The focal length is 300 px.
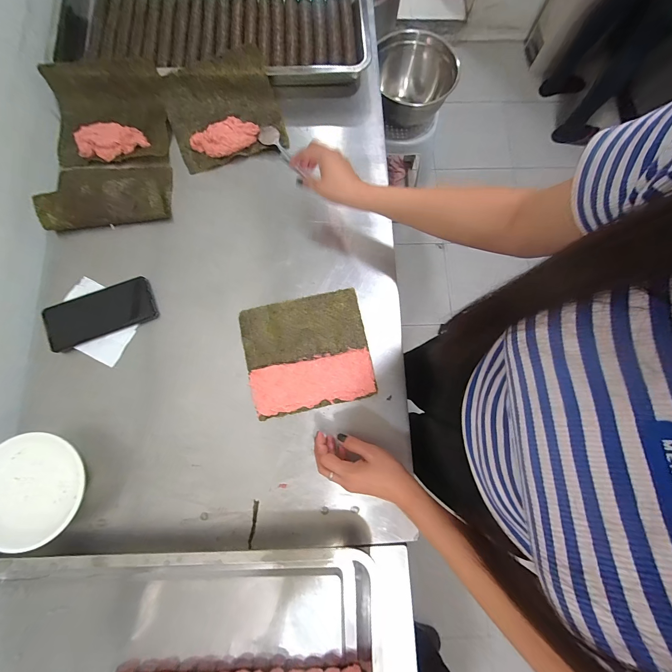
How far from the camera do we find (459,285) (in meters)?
1.299

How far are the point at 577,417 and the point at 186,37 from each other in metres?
0.864

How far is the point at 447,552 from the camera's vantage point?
326 mm

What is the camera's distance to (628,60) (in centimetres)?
118.9

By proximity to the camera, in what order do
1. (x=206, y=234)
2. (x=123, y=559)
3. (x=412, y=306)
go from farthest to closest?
(x=412, y=306) → (x=206, y=234) → (x=123, y=559)

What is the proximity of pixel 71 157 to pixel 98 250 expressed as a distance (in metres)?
0.194

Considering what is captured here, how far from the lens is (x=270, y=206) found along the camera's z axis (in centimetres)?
54.2

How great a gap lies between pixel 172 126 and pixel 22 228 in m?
0.312

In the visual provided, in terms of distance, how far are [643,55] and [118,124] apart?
6.072 ft

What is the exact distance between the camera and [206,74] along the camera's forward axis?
0.537m

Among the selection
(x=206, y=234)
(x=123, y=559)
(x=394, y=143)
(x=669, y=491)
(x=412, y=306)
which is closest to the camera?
(x=669, y=491)

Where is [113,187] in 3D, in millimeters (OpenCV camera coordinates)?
(-367, -246, 493)

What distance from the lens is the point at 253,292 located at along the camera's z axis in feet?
1.676

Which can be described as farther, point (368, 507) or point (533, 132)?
point (533, 132)

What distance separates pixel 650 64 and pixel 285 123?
1631mm

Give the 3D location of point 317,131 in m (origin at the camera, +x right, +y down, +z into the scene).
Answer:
(-0.036, -0.392, 0.572)

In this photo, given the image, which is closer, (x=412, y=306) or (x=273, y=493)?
(x=273, y=493)

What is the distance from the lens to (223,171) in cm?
55.2

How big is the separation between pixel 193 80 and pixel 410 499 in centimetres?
77.0

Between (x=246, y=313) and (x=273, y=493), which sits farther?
(x=246, y=313)

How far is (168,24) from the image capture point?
22.75 inches

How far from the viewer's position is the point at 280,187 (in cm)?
54.7

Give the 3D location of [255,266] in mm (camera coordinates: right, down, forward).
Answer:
(-141, -121, 520)
